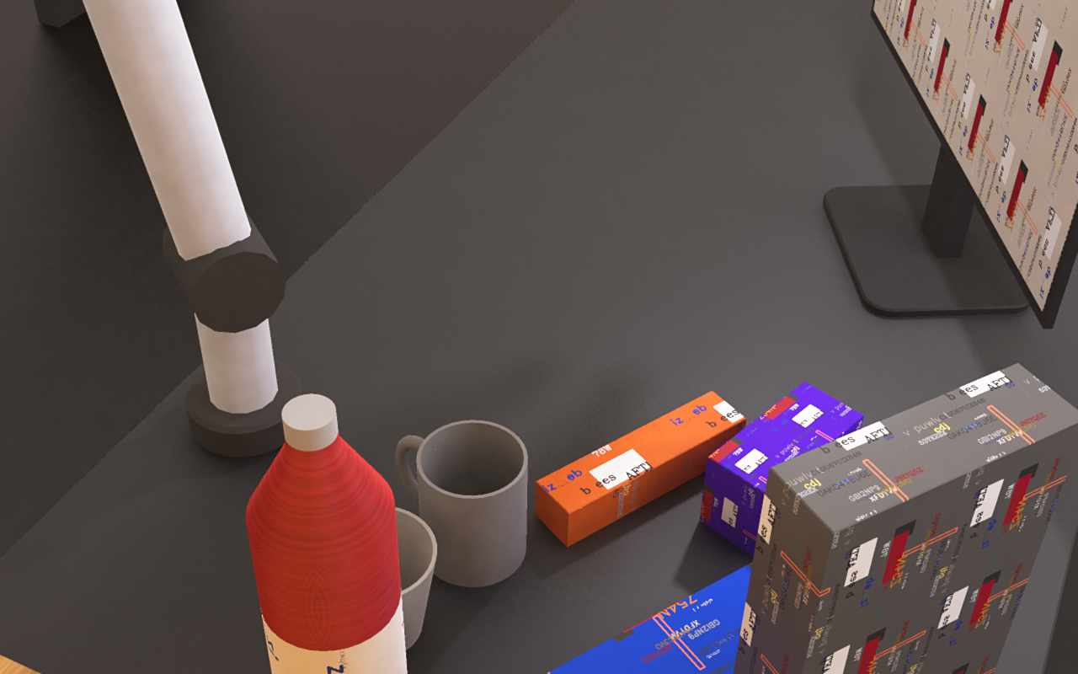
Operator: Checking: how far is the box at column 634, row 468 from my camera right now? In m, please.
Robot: 1.116
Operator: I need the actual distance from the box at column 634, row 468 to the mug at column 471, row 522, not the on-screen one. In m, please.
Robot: 0.162
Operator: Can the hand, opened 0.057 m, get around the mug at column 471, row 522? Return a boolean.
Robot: False
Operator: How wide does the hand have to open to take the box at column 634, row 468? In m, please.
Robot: 0.057
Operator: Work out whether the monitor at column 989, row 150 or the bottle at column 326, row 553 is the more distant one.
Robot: monitor
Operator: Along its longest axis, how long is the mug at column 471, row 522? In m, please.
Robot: 0.129
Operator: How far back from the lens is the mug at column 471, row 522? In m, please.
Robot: 1.023
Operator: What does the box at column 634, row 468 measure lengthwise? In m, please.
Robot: 0.197
